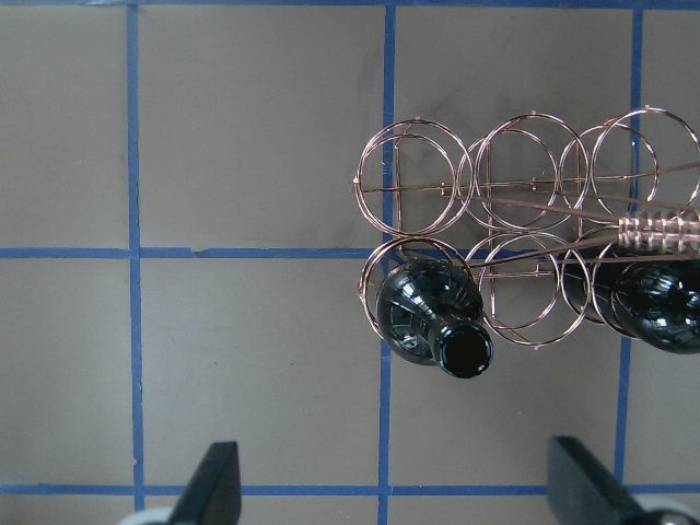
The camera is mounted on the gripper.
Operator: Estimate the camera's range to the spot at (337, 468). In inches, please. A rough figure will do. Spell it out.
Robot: twenty inches
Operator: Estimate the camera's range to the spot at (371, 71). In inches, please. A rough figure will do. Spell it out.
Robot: nineteen inches
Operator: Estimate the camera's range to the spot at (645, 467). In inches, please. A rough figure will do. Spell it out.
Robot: twenty inches
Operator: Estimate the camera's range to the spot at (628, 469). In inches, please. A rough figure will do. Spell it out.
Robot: twenty inches
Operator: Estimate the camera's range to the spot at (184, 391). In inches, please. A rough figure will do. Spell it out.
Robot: twenty inches
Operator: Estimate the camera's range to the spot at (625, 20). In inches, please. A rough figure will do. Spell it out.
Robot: nineteen inches
